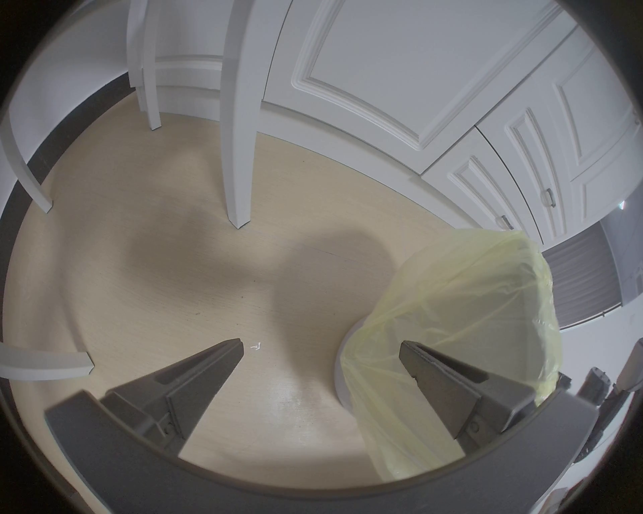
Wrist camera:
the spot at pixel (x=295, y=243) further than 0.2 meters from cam yep
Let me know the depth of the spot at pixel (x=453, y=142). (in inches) 10.8 inches
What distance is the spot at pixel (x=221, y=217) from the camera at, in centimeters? 24.6 centimeters
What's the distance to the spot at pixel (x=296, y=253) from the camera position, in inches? 10.8 inches
